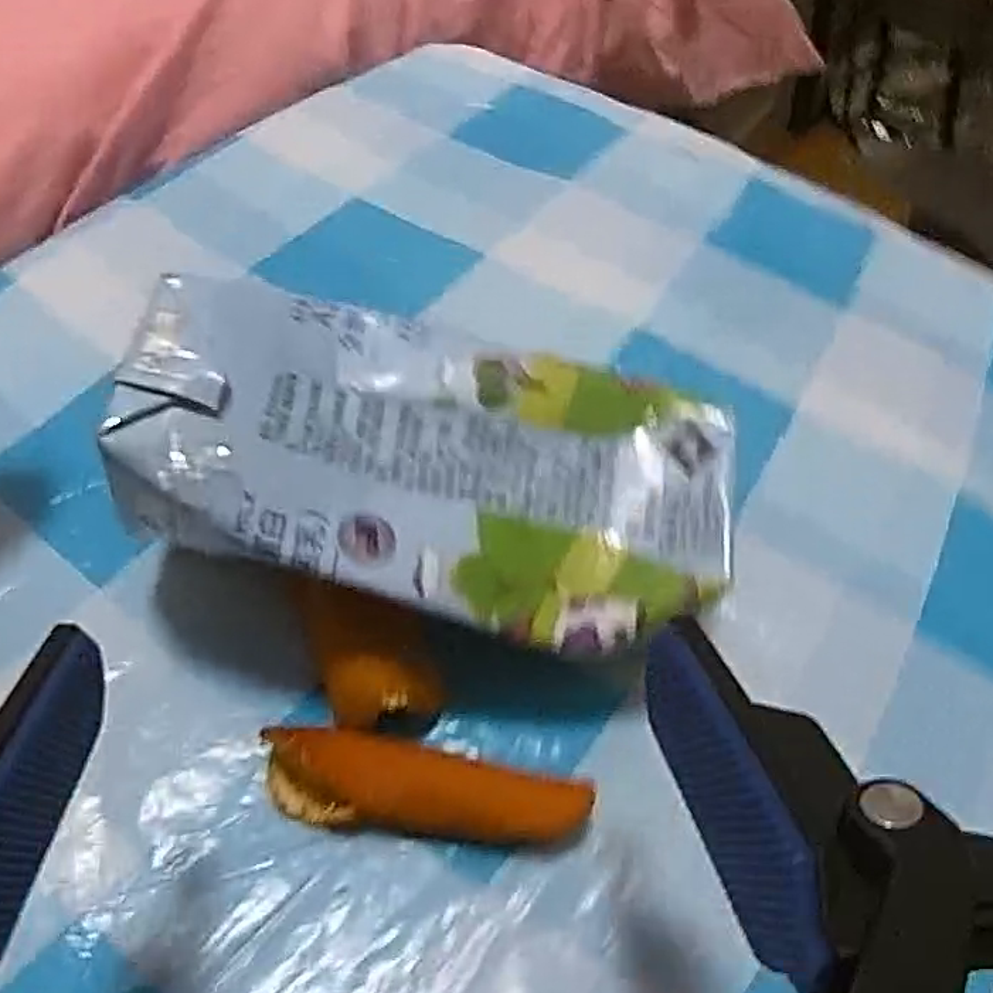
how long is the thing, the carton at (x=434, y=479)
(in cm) 13.2 centimeters.
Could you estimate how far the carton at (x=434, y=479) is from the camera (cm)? 17.7 centimeters.
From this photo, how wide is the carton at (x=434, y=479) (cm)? 5.9 centimeters.
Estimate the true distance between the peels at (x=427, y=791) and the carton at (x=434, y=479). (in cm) 6.3 centimeters.
